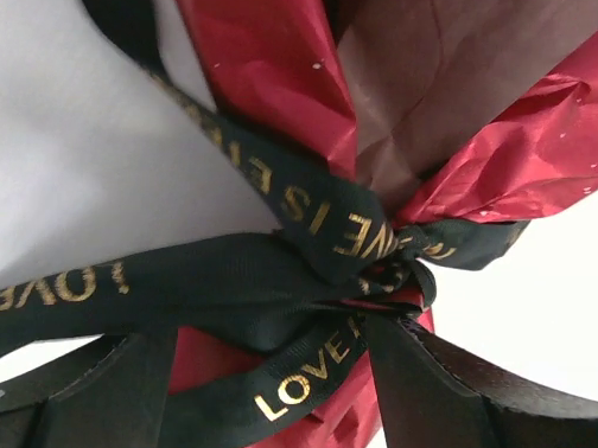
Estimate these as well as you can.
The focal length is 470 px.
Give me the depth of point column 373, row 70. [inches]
4.7in
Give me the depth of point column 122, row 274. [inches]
5.3in
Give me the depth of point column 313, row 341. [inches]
5.5in
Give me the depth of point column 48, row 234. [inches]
6.3in
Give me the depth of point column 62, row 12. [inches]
5.4in
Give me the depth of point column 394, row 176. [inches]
5.2in
